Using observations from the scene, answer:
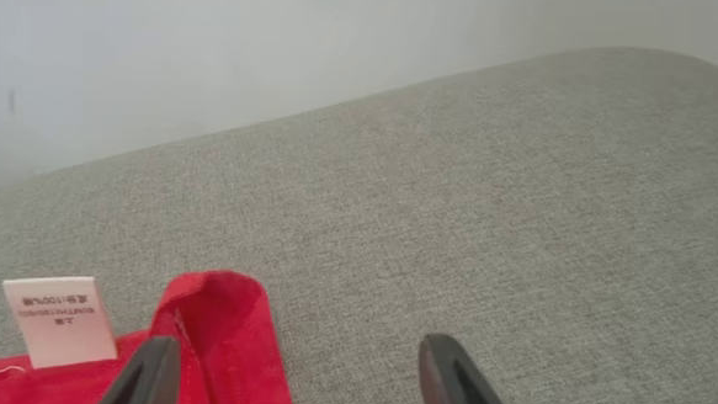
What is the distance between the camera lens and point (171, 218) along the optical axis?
25.0cm

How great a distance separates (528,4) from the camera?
1.672ft

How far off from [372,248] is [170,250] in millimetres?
78

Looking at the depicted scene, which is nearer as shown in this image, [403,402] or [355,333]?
[403,402]

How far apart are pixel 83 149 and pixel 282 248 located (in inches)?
12.63

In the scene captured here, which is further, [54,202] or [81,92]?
[81,92]

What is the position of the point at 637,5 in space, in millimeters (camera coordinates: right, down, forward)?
(226, -158, 532)

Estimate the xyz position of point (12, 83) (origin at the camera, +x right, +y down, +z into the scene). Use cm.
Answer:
(-25.5, -8.8, 44.1)

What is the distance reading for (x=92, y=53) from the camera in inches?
17.57

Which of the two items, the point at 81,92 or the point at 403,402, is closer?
the point at 403,402

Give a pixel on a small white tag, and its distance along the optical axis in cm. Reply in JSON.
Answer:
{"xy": [60, 320], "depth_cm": 16.3}

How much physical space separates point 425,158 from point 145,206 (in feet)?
0.412

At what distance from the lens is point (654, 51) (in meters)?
0.372

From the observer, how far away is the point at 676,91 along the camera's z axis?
0.322 metres

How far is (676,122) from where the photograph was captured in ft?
0.962

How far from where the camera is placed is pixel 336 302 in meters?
0.196

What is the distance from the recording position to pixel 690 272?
201mm

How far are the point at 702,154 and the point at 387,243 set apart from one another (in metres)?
0.144
